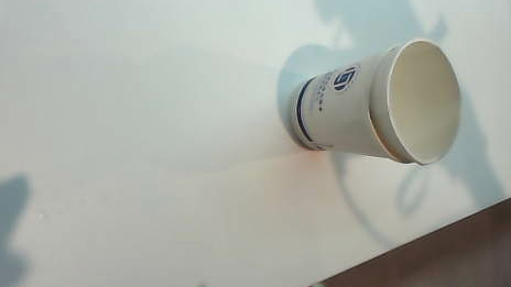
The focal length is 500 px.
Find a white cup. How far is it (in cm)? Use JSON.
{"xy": [367, 103], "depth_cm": 29.2}
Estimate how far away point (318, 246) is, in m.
0.363
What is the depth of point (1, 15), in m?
0.244
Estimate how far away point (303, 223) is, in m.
0.356
